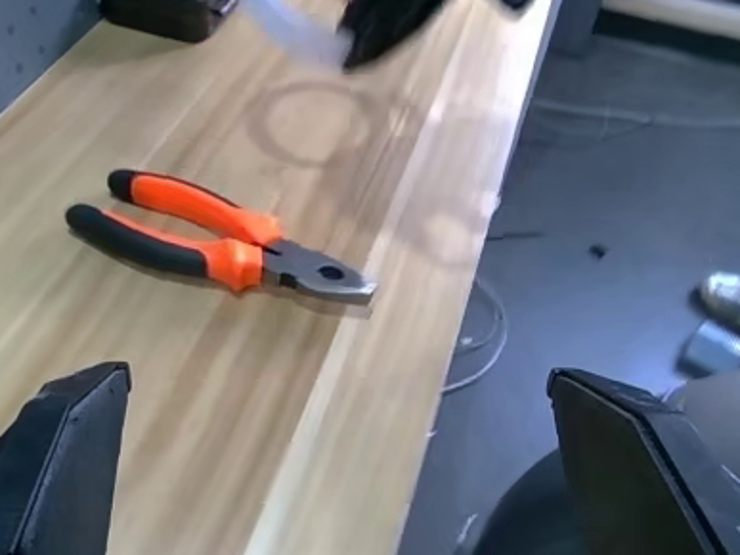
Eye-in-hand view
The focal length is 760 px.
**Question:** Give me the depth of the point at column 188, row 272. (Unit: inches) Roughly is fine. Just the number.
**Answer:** 14

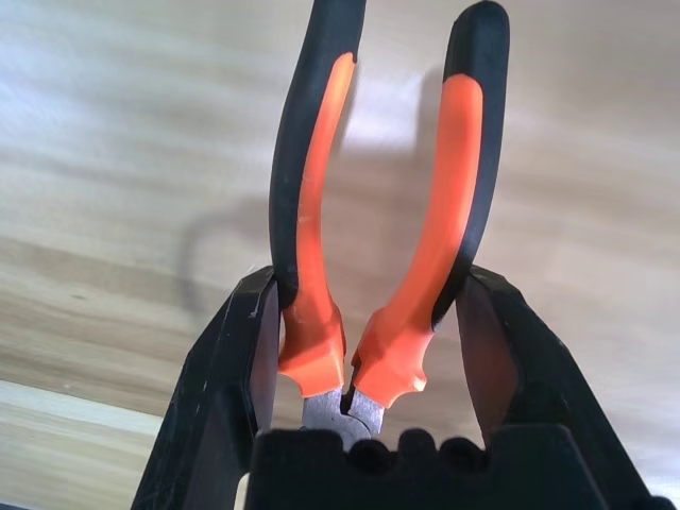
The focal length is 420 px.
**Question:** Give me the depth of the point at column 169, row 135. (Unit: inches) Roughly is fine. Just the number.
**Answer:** 6

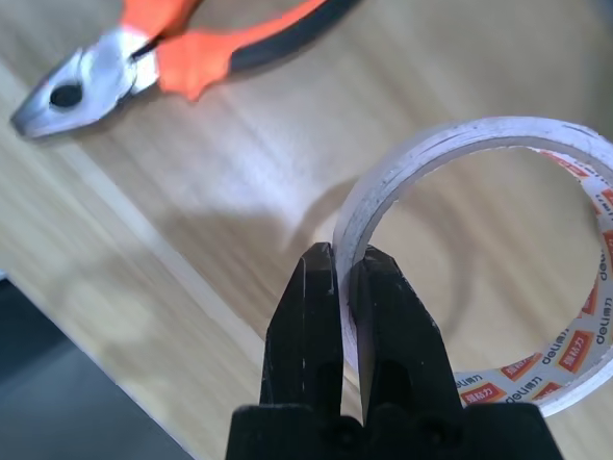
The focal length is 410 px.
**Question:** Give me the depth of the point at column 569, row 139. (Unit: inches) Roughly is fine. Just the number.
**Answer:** 4

